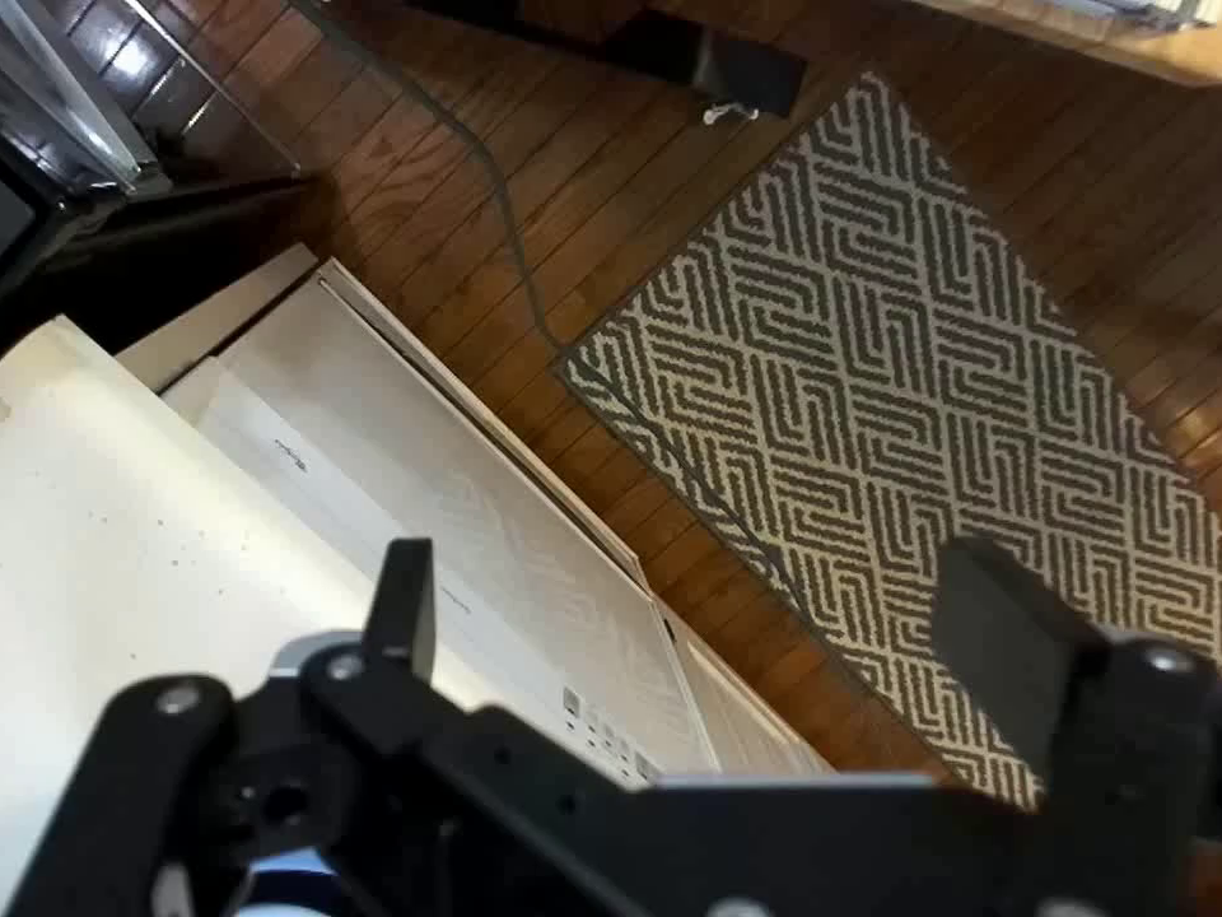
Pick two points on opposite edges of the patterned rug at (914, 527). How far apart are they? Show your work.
Real size ~ 57.7 cm
Opposite edges: (810, 622), (1097, 362)
Size in pixels = sqrt((1097 - 810)**2 + (622 - 362)**2) = 387 px
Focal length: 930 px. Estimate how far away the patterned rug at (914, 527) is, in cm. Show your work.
Depth = focal length * real size / size in pixels = 930 * 57.7 / 387 = 138.7 cm
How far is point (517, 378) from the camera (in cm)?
138.2
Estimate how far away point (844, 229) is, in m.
1.319
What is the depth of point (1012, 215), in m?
1.318
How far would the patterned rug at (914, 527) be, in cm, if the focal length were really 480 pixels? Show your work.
Depth = focal length * real size / size in pixels = 480 * 57.7 / 387 = 71.6 cm
